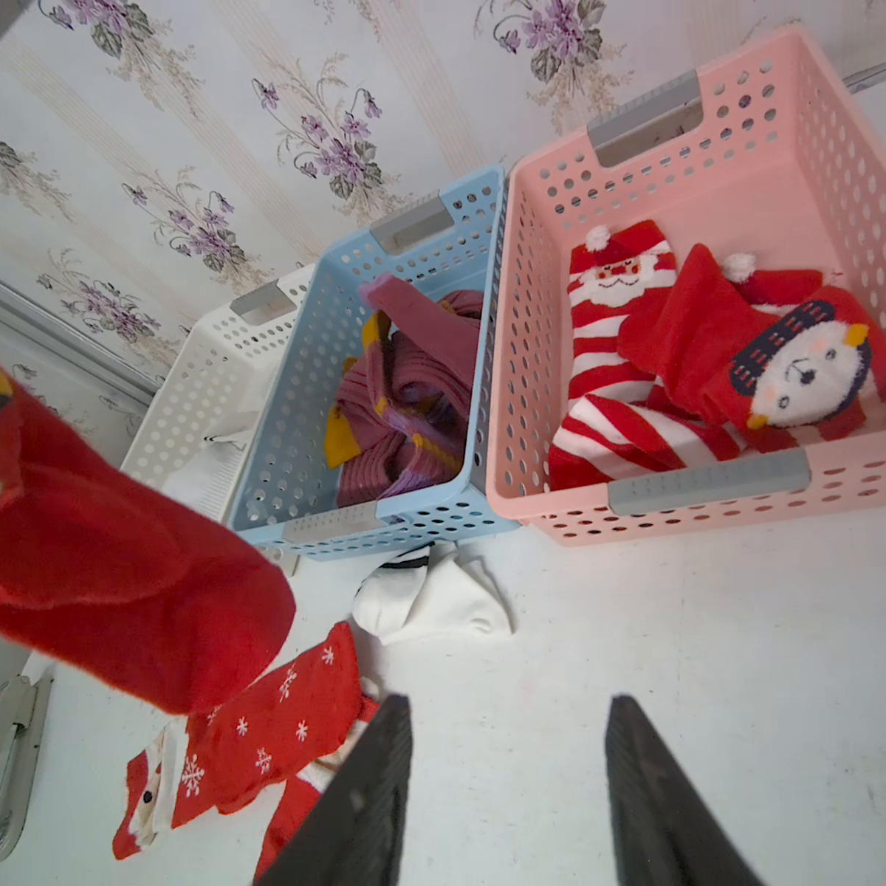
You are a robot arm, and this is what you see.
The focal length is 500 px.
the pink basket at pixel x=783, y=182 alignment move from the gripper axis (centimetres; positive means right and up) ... (+21, +8)
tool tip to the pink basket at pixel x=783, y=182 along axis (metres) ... 0.35
